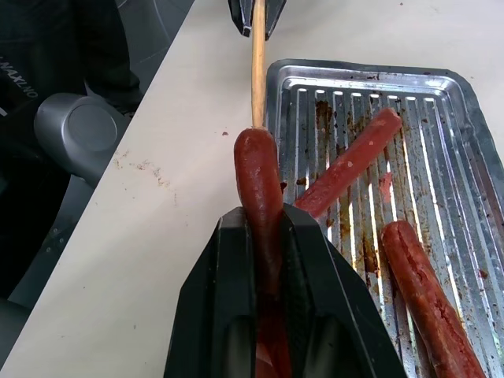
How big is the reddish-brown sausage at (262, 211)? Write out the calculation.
Actual size ≈ 4.6 cm
Opposite edges: (252, 129), (273, 295)
Apparent size = √((273 − 252)² + (295 − 129)²) = 167 px
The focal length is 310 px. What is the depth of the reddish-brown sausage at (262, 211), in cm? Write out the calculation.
Distance = focal length × actual size / apparent size = 310 × 4.6 / 167 = 8.5 cm
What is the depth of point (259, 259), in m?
0.083
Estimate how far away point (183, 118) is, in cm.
21.2
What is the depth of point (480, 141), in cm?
19.2
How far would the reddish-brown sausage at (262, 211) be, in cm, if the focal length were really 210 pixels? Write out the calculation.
Distance = focal length × actual size / apparent size = 210 × 4.6 / 167 = 5.8 cm
